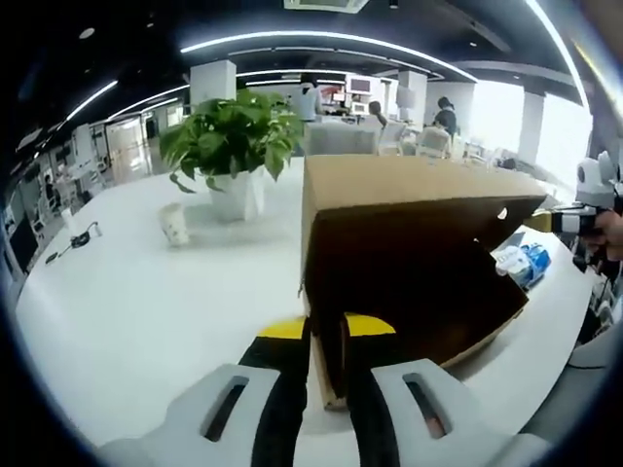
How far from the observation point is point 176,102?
3900mm

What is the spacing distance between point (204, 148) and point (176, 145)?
0.058m

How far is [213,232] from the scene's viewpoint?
1.442ft

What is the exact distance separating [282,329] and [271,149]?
1.083ft

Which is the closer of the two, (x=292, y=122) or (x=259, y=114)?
(x=259, y=114)

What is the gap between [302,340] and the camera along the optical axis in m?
0.083

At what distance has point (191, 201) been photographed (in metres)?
0.571

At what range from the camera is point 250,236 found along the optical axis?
0.430 m

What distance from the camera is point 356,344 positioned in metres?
0.074

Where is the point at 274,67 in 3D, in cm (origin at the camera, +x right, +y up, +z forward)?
(-147.6, 500.8, 502.7)

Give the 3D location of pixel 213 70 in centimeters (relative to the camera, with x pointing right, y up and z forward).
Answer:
(-271.7, 393.4, 360.2)

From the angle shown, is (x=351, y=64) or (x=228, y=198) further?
(x=351, y=64)

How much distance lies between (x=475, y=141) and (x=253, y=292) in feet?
18.197

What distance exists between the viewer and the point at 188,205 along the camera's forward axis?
549mm

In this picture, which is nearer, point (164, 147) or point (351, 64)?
point (164, 147)

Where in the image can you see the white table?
(128, 302)

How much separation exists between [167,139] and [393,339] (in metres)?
0.406

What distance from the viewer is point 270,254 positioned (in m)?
0.384
